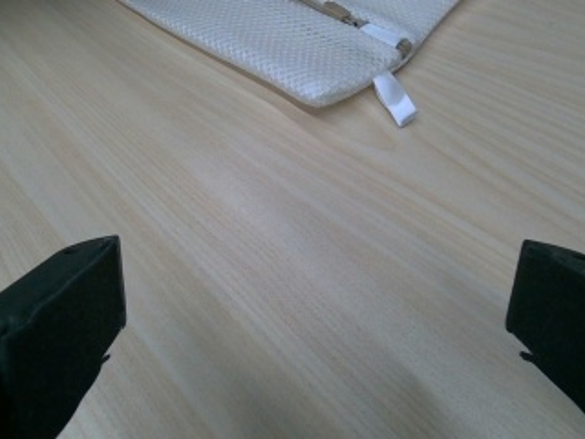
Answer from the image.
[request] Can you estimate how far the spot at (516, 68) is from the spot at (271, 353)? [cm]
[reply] 19.7 cm
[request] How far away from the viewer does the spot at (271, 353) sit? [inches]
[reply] 5.1 in
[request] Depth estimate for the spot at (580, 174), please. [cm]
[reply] 17.3 cm
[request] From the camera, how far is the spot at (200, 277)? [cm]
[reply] 14.4 cm
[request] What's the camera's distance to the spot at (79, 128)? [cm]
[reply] 18.9 cm
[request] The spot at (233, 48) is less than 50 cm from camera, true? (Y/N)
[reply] Y
